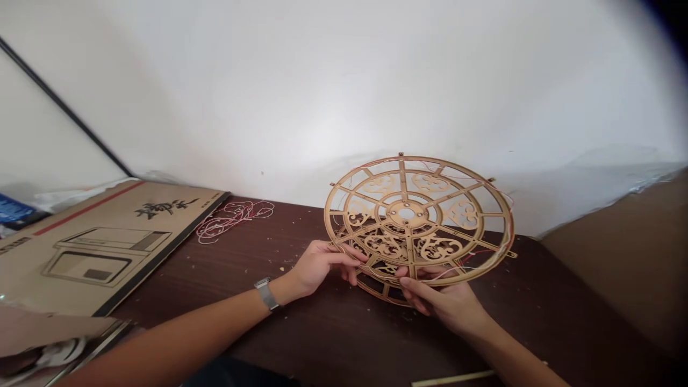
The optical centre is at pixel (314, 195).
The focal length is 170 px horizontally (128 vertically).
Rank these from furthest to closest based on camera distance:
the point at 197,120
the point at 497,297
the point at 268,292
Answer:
the point at 197,120 → the point at 497,297 → the point at 268,292

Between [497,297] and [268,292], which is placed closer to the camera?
[268,292]

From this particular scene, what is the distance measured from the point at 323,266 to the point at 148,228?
0.446m

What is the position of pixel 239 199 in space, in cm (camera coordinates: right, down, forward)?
(-23.8, 1.5, 54.9)

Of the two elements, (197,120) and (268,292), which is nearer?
(268,292)

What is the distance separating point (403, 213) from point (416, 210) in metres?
0.021

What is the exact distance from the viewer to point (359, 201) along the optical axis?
0.968ft

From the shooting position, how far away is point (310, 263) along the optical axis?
0.850 feet

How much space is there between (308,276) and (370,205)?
17.4 centimetres

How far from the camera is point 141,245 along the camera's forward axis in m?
0.382

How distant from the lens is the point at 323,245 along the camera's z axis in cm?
28.8

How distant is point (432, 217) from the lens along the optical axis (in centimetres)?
26.4

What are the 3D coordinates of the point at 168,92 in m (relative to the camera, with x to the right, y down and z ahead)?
(-0.337, -0.317, 0.403)

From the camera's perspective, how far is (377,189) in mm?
295

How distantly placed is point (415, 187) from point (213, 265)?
0.430 meters

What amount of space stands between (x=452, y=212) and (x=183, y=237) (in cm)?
55.0

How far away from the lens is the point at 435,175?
280 millimetres

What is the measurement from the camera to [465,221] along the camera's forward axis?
25.2 cm

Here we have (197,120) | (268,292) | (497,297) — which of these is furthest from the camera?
(197,120)

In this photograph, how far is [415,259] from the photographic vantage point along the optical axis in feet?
0.829

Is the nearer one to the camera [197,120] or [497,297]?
[497,297]

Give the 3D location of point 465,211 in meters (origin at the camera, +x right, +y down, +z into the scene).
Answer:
(0.223, 0.031, 0.255)

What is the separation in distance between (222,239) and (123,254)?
185 millimetres
